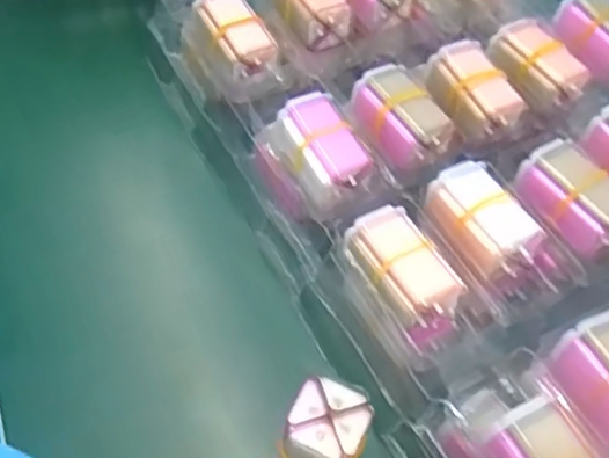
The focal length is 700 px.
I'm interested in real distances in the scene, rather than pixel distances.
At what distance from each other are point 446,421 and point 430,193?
0.385 ft

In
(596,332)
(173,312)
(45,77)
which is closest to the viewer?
(596,332)

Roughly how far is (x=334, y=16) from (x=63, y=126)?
0.209m

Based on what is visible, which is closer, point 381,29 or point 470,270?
point 470,270

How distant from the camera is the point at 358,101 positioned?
41.1 cm

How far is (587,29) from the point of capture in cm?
45.5

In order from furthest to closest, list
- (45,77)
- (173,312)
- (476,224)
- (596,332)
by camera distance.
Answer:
(45,77)
(173,312)
(476,224)
(596,332)

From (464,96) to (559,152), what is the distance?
0.063 m

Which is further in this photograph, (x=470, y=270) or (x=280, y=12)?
(x=280, y=12)

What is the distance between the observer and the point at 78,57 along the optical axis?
523 mm

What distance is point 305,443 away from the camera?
29.7 cm

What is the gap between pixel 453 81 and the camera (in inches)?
16.67

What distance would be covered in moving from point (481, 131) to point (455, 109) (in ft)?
0.067

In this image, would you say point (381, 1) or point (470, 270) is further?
point (381, 1)

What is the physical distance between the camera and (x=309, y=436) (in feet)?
0.977

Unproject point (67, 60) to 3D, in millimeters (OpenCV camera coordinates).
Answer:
(-180, -127, 523)

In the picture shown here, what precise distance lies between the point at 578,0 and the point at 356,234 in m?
0.237

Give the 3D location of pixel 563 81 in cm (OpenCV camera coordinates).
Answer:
(15.3, -8.7, 42.2)

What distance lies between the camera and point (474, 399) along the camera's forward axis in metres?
0.338

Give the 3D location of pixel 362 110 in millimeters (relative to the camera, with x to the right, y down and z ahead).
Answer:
(34, -69, 409)

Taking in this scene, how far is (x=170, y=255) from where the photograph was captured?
0.450m

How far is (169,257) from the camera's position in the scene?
0.449 metres

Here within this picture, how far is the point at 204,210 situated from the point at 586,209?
8.92 inches
